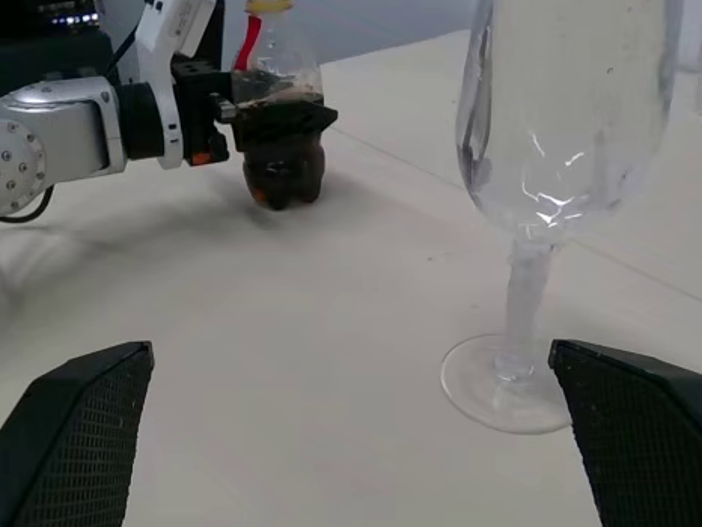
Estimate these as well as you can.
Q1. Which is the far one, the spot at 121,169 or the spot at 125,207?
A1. the spot at 125,207

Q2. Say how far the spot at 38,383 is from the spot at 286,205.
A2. 38 cm

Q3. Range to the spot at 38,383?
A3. 7 cm

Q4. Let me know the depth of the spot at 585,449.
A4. 10 cm

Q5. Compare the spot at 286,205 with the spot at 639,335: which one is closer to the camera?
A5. the spot at 639,335

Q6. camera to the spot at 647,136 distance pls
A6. 20 cm

